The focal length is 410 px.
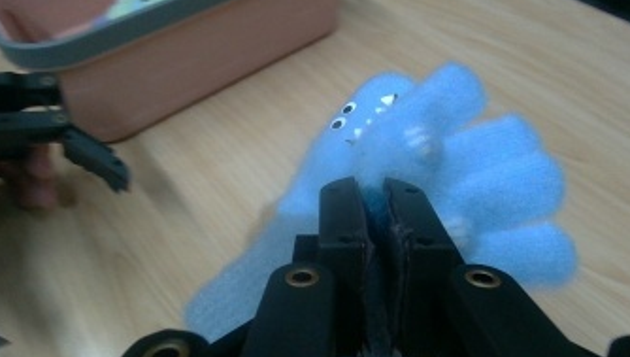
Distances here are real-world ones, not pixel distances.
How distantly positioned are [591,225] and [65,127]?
1.026 feet

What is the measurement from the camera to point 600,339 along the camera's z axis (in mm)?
206

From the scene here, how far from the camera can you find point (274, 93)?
341 mm

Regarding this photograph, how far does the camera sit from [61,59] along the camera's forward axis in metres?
0.246

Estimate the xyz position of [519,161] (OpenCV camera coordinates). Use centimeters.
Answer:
(5.0, -0.4, 9.9)

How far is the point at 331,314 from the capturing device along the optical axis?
59mm

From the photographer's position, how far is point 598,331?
0.685 ft

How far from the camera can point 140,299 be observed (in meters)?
0.234

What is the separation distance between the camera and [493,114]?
315 mm

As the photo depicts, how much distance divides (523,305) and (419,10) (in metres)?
0.403

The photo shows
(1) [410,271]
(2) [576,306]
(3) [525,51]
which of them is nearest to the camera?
(1) [410,271]

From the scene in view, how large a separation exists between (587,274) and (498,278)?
210 mm

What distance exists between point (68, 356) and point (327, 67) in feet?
0.909

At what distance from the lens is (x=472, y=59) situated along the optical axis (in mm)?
358

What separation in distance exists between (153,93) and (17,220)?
4.83 inches

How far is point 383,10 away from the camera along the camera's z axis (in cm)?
41.3

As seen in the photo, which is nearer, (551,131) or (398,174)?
(398,174)

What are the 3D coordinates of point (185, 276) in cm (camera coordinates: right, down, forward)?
(-7.6, 5.8, 24.2)

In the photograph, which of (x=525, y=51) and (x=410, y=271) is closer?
(x=410, y=271)

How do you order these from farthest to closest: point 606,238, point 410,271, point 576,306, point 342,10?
point 342,10 > point 606,238 > point 576,306 > point 410,271

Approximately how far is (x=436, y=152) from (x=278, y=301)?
0.186 feet

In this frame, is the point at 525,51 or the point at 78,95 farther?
the point at 525,51

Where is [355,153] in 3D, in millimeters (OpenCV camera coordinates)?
(10, -6, 104)
